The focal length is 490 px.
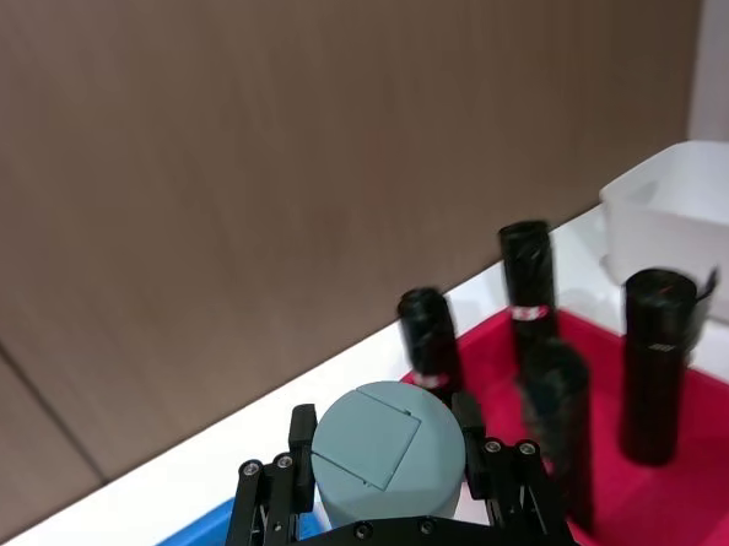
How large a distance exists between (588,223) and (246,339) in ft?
1.73

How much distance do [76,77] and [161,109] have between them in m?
0.07

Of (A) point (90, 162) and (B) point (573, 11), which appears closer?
(A) point (90, 162)

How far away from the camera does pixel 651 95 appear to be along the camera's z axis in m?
0.74

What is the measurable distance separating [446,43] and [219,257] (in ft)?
1.12

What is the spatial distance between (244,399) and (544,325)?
1.102 feet

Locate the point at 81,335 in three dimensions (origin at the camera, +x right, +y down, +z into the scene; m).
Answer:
(-0.260, 0.058, 0.444)

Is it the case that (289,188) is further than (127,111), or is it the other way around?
(289,188)

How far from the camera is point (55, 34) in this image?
0.36m

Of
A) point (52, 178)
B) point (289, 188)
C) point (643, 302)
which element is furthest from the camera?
point (289, 188)

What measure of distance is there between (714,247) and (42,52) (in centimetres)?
60.6

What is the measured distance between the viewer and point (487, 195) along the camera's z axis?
0.64 metres

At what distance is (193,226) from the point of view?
46.3 centimetres

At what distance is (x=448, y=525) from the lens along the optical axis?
0.463 feet

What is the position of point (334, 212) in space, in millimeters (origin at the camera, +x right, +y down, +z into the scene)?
(-33, -67, 535)

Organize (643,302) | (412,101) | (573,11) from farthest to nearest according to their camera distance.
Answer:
(573,11), (412,101), (643,302)

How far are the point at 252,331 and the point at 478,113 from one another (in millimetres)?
373

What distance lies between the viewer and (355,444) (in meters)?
0.17

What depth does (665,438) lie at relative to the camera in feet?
1.19

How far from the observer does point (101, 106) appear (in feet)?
1.29

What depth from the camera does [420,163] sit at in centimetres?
57.0

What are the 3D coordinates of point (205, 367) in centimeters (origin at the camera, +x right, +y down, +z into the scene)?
(-16.9, 10.1, 51.8)

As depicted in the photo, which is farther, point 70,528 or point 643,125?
point 643,125
